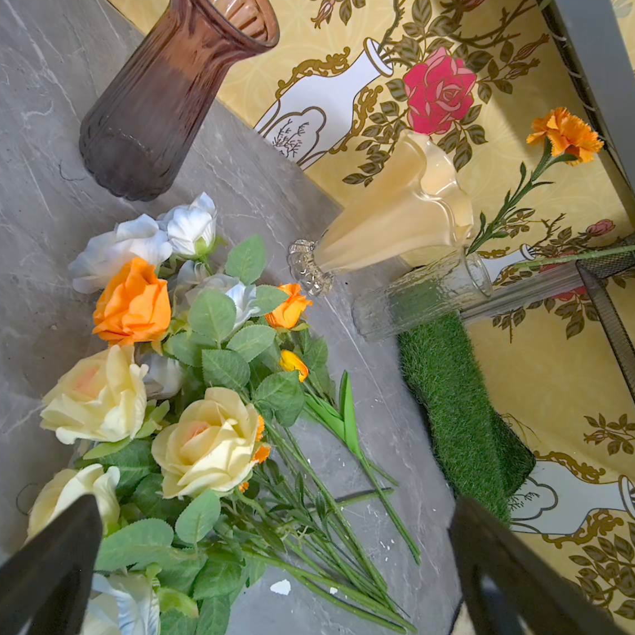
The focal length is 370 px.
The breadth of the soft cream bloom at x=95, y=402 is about 6.6 centimeters.
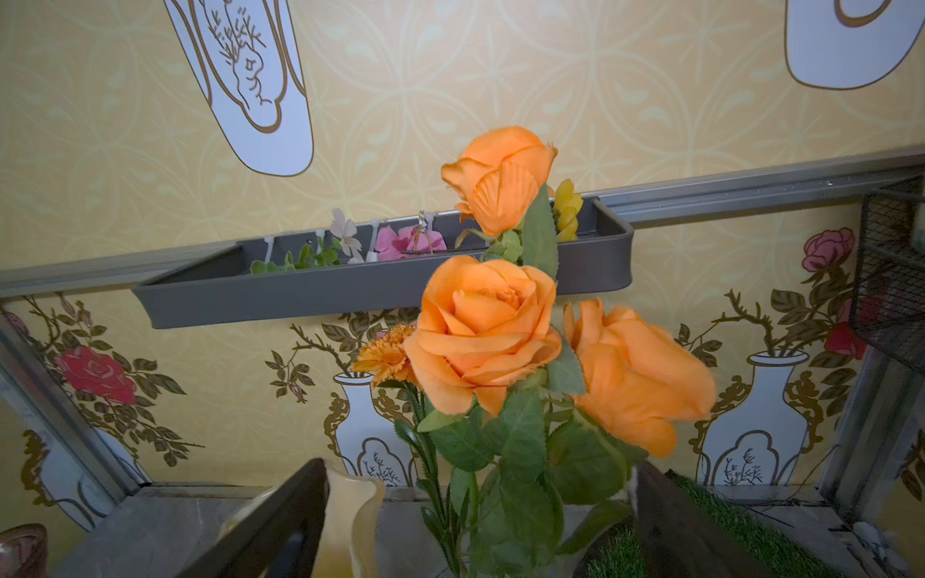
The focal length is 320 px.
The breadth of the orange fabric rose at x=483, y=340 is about 6.4 centimeters.
